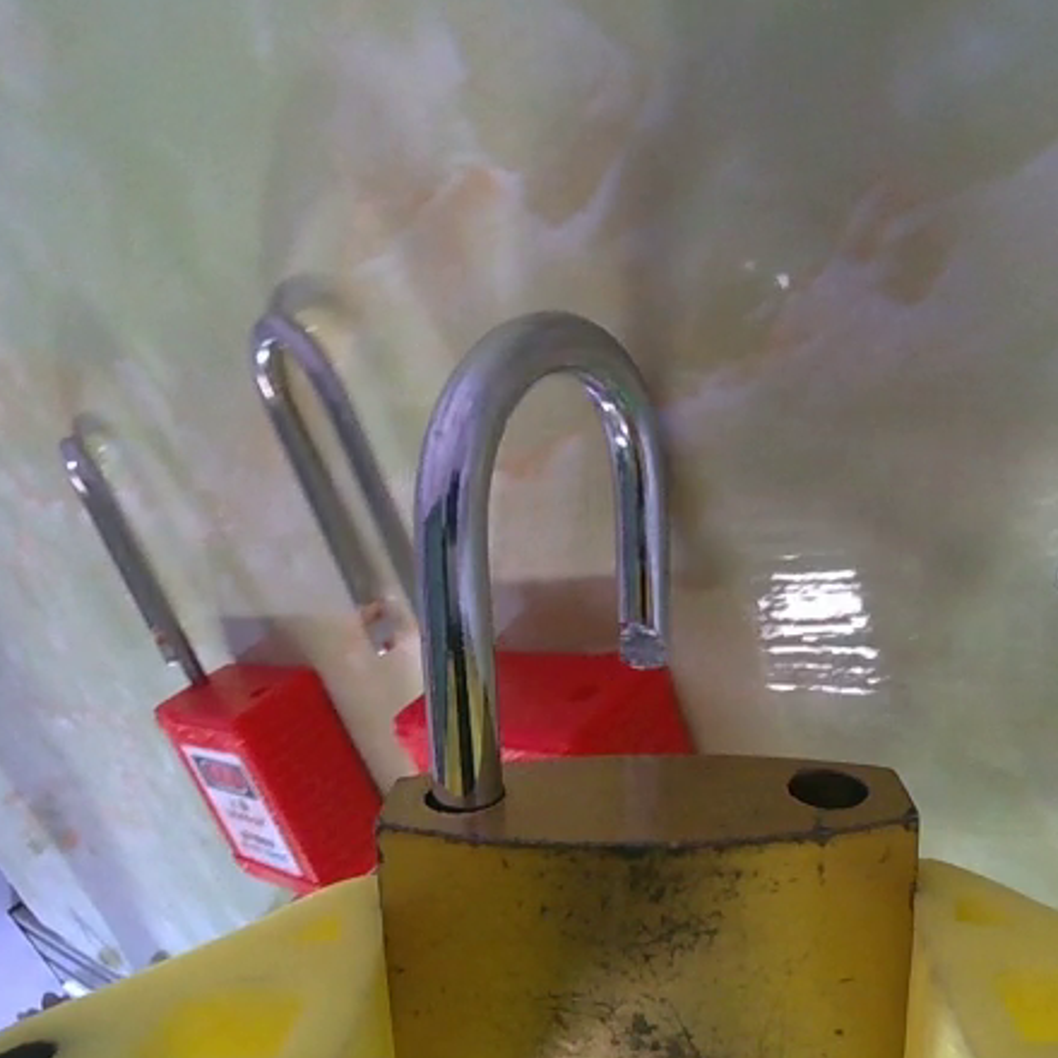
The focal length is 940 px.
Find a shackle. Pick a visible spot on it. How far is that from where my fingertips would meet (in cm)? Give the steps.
Where the fingertips would meet: at (644, 924), depth ≈ 9.3 cm
Shackle: at (82, 472), depth ≈ 20.9 cm
Ahead = object depth - fingertip depth = 20.9 - 9.3 = 11.6 cm
Right of the fingertips ≈ -12.4 cm
Down from the fingertips ≈ -5.5 cm
Distance = √(ahead² + right² + down²) = √(11.6² + (-12.4)² + (-5.5)²) = 17.8 cm
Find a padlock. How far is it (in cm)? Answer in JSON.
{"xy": [260, 736], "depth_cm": 18.1}
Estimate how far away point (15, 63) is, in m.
0.148
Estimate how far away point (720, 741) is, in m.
0.128
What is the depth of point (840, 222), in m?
0.084
